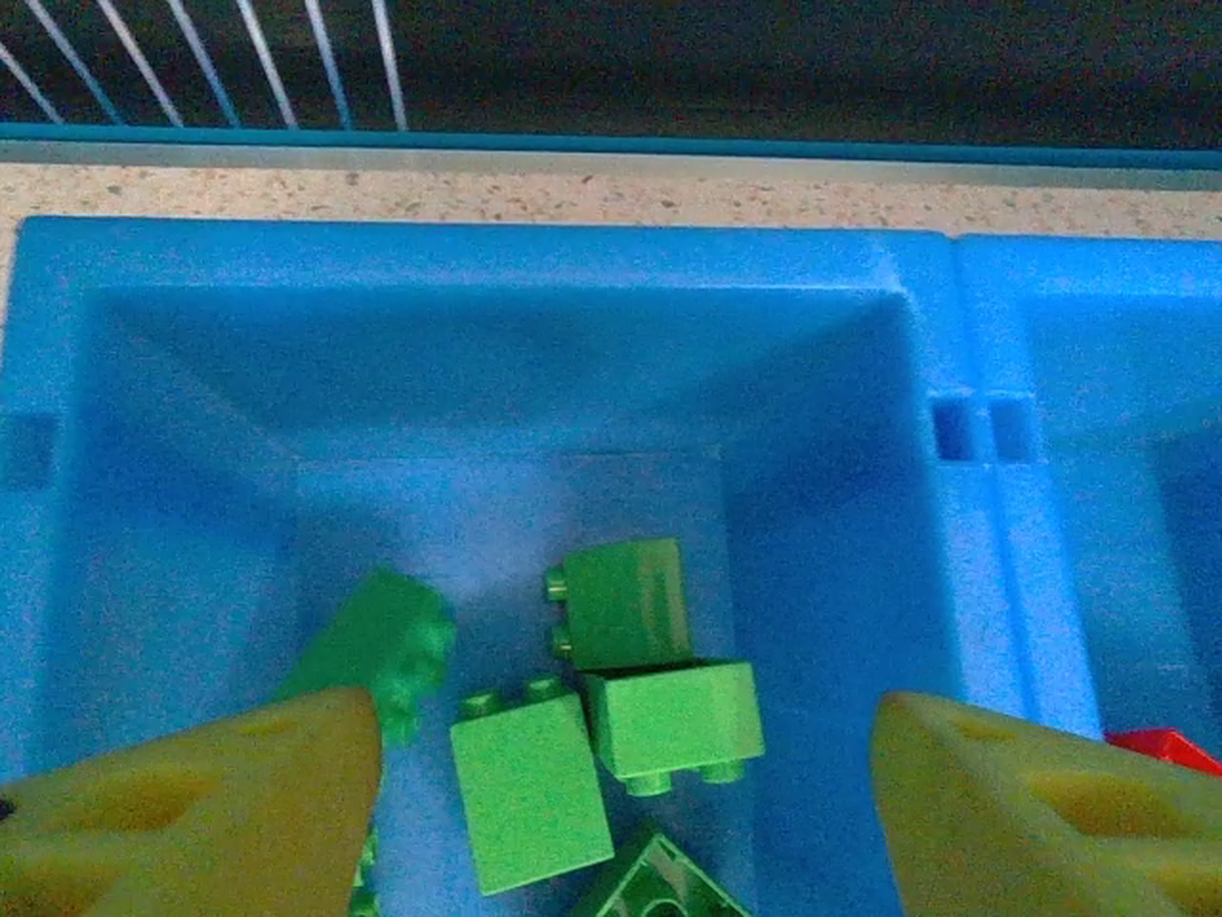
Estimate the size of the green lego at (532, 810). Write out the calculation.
Real size ~ 3.7 cm
Edges: (511, 709), (547, 876)
Size in pixels = sqrt((547 - 511)**2 + (876 - 709)**2) = 171 px
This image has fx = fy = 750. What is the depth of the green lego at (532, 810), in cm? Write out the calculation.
Distance from the camera = focal length * real size / size in pixels = 750 * 3.7 / 171 = 16.2 cm
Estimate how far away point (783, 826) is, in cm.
18.1
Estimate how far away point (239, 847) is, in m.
0.061
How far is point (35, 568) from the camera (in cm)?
10.0
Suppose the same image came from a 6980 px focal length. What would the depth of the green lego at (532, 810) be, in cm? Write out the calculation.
Distance from the camera = focal length * real size / size in pixels = 6980 * 3.7 / 171 = 151.0 cm
